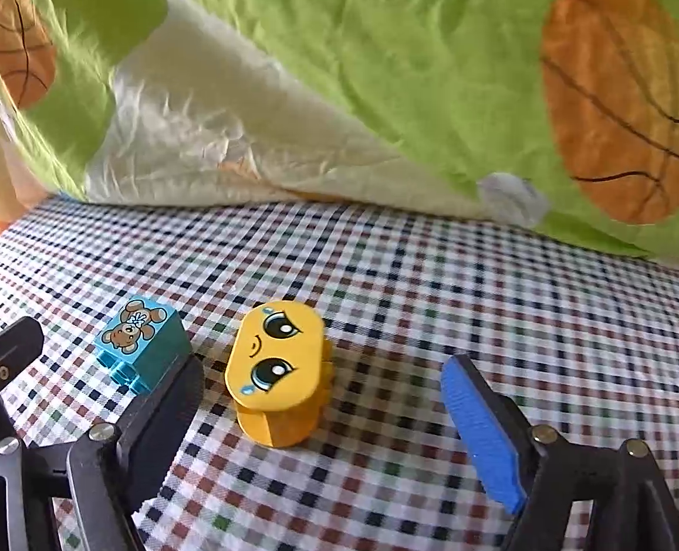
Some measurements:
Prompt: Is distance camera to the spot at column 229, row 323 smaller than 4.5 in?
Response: no

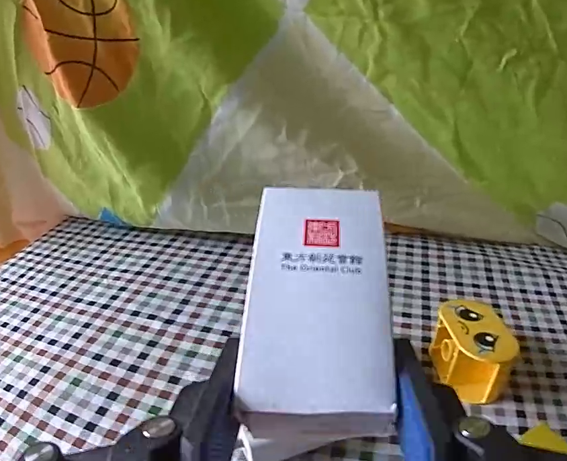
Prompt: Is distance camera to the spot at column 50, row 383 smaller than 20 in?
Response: yes

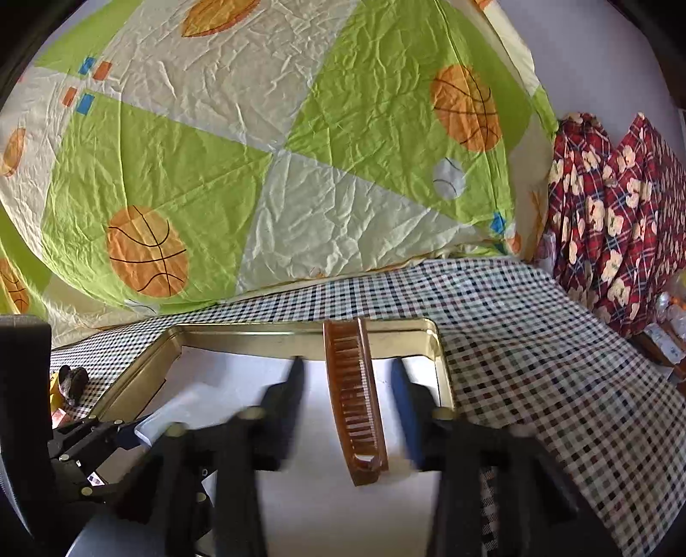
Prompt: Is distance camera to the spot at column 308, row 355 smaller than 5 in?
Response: no

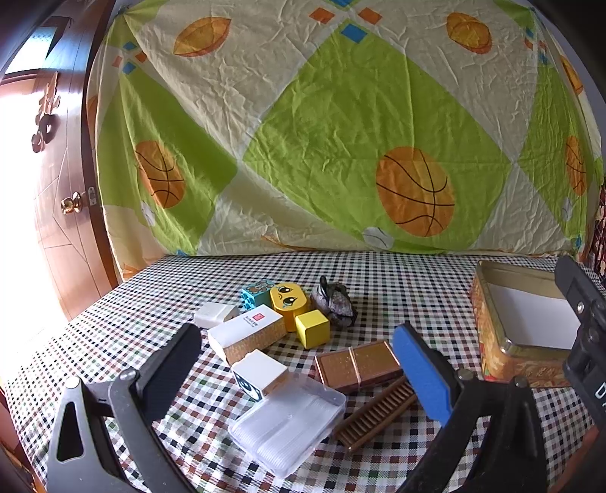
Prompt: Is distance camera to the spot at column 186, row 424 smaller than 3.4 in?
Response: no

